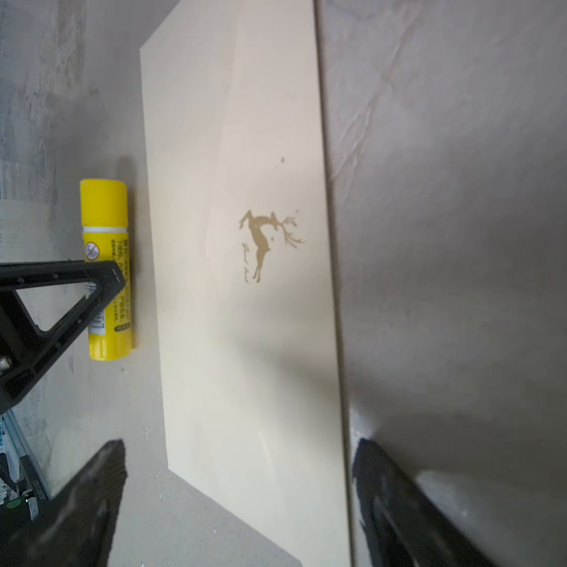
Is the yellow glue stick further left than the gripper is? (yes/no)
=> Yes.
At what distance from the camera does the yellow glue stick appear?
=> 18.3 cm.
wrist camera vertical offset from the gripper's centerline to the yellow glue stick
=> Up 3.7 cm.
